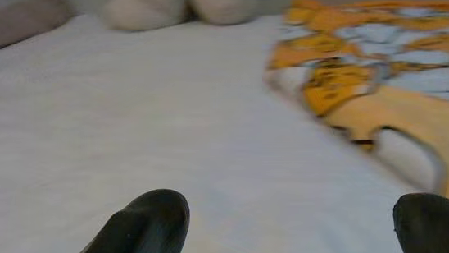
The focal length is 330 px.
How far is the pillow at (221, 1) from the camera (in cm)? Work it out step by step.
Actual size ≈ 18.9 cm
Opposite edges: (191, 1), (256, 1)
Apparent size = 256 - 191 = 65 px
Depth = focal length · actual size / apparent size = 330 · 18.9 / 65 = 96.0 cm
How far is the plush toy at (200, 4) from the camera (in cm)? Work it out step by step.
Actual size ≈ 43.5 cm
Opposite edges: (106, 4), (256, 4)
Apparent size = 256 - 106 = 150 px
Depth = focal length · actual size / apparent size = 330 · 43.5 / 150 = 95.7 cm
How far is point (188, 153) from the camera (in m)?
0.441
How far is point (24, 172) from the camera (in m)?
0.418
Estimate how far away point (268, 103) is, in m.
0.548
